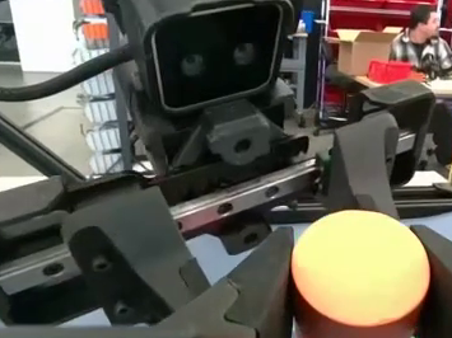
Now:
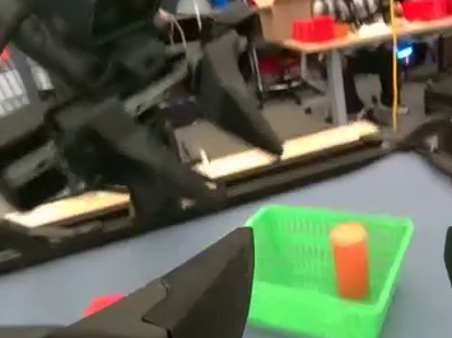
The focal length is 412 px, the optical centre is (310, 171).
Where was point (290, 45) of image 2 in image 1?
[362, 81]
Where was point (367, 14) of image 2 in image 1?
[440, 68]
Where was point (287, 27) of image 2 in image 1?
[363, 64]
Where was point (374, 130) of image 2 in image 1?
[447, 181]
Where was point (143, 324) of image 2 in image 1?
on the gripper
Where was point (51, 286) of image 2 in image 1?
hidden
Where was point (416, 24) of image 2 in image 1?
out of view
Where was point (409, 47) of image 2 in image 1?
out of view
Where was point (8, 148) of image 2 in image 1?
moved
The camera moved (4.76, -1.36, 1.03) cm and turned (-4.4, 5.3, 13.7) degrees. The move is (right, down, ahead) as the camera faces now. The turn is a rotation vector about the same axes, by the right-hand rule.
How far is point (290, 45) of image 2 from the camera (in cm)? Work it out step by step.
Match in image 1: (362, 81)
Lens distortion: small
With the camera's turn undone = (362, 81) rotated by (4.4, -5.3, -13.7) degrees = (298, 43)
Parallax in x = 298 - 290 = 8 px, too small to triangulate
Estimated depth ≈ 253.8 cm
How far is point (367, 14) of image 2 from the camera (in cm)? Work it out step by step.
Match in image 1: (440, 68)
Lens distortion: small
With the camera's turn undone = (440, 68) rotated by (4.4, -5.3, -13.7) degrees = (371, 13)
Parallax in x = 371 - 367 = 4 px, too small to triangulate
Estimated depth ≈ 269.7 cm
